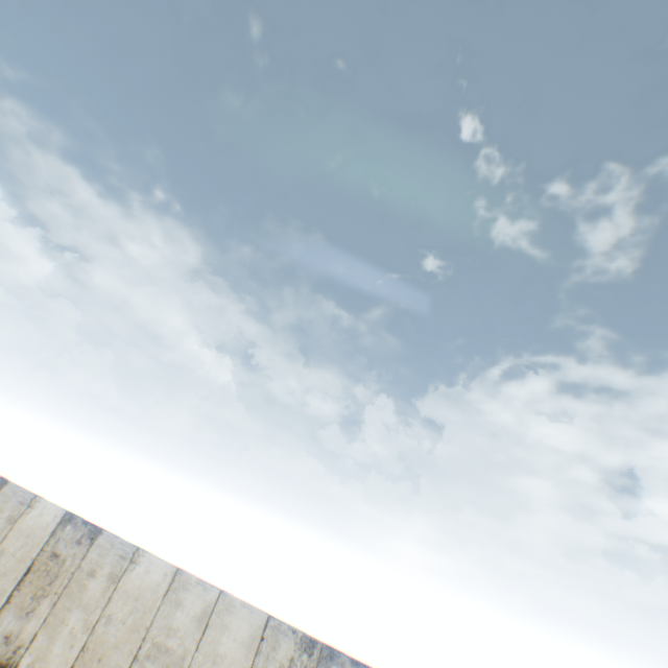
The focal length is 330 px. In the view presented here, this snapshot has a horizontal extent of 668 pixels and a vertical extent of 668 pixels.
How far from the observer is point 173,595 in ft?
24.6

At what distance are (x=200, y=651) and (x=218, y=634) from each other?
0.43 m

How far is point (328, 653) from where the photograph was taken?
659cm

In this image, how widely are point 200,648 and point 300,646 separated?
82.2 inches

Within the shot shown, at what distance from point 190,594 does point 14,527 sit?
215 inches

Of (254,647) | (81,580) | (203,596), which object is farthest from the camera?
(81,580)

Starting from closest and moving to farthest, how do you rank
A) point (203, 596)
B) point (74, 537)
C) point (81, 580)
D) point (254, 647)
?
1. point (254, 647)
2. point (203, 596)
3. point (81, 580)
4. point (74, 537)

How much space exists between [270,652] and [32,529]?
23.0 ft

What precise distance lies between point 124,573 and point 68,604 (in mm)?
1311

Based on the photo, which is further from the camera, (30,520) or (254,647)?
(30,520)

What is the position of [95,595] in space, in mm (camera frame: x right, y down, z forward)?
(-5495, 6024, 7695)

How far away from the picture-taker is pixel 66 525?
28.5 ft

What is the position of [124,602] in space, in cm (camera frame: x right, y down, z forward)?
(-472, 606, 754)

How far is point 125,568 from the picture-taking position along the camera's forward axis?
7.93m

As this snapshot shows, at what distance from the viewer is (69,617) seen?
24.7ft

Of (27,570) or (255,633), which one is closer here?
(255,633)

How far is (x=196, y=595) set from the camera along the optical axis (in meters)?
7.43

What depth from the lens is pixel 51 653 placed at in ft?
23.6

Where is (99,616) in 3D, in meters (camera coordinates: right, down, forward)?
(-5.23, 6.30, 7.45)

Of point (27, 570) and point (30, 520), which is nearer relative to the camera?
point (27, 570)

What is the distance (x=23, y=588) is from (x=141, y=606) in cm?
317

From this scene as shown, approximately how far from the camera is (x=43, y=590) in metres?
7.90

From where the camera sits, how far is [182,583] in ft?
24.9
